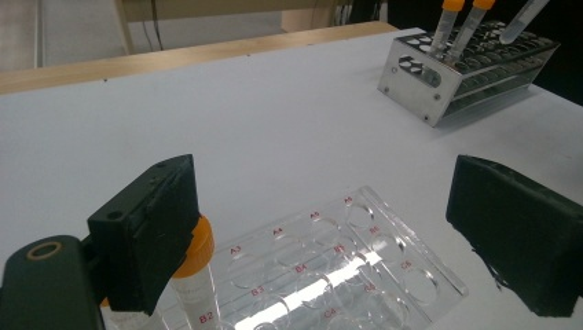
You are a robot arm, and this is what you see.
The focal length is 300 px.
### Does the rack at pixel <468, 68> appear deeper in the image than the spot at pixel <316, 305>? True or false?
true

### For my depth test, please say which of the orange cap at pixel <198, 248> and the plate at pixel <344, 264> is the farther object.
plate

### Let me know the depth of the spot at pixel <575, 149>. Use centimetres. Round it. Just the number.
37

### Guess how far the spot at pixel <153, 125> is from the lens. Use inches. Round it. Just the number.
12

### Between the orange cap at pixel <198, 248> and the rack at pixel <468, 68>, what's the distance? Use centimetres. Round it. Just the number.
36

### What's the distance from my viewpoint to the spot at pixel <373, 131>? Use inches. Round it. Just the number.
14

